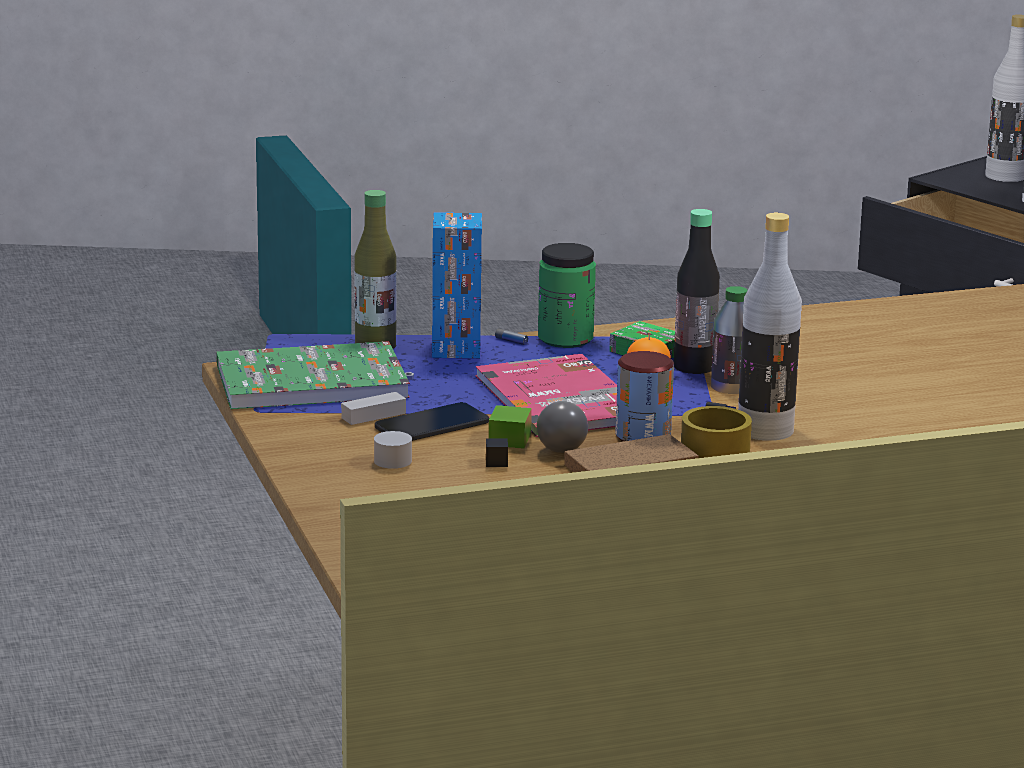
closer to viewer the can @ (644, 395) vs the point at (713, 74): can @ (644, 395)
the cylinder @ (392, 449)/the point at (523, 37) closer to camera: cylinder @ (392, 449)
the block @ (373, 408) z-depth (feet): 11.2
camera depth of the point at (348, 359) (feet): 11.8
camera depth of the point at (210, 275) (feet): 21.0
the point at (563, 394) camera depth (feet): 11.5
the point at (98, 573) observed depth (feet): 15.7
